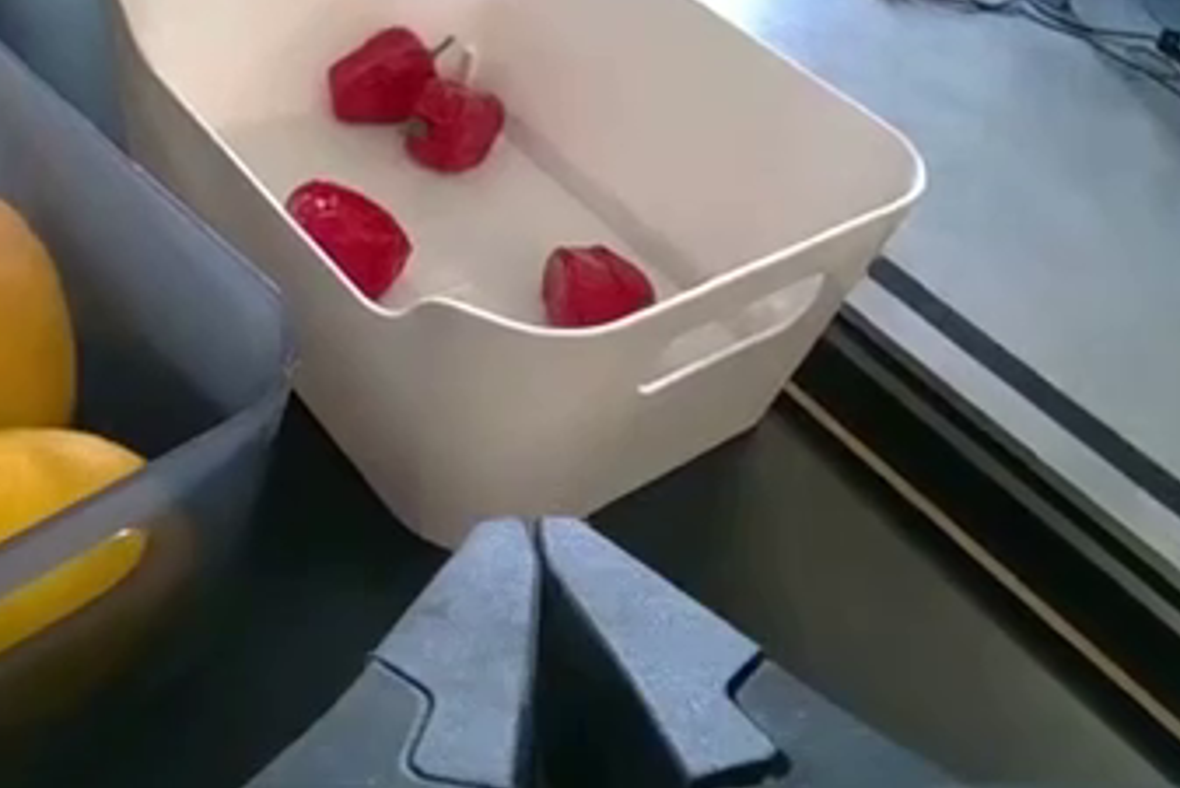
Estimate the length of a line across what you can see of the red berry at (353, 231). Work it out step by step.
True span ≈ 3.5 cm
Edges: (304, 182), (398, 276)
Span in the image = √((398 - 304)² + (276 - 182)²) = 133 px
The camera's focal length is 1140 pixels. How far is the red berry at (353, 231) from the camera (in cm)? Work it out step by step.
Depth = focal length × true span / span in the image = 1140 × 3.5 / 133 = 30.0 cm
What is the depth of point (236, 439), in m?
0.180
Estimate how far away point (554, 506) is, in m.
0.264
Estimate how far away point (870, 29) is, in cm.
246.2
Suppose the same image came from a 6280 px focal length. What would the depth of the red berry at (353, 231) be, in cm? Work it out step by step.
Depth = focal length × true span / span in the image = 6280 × 3.5 / 133 = 165.3 cm
